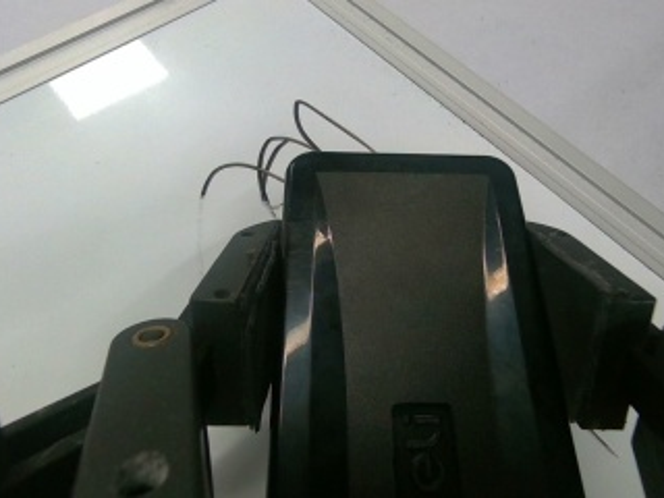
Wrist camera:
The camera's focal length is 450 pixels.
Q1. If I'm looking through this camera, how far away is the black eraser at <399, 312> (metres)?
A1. Roughly 0.075 metres.

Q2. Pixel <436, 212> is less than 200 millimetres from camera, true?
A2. Yes.

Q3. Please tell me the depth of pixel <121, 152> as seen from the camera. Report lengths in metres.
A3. Roughly 0.136 metres.

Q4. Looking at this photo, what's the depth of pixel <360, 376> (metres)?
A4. Roughly 0.071 metres.

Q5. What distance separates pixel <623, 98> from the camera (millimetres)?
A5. Roughly 159 millimetres.

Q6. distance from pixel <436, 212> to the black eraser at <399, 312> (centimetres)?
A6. Roughly 2.1 centimetres.

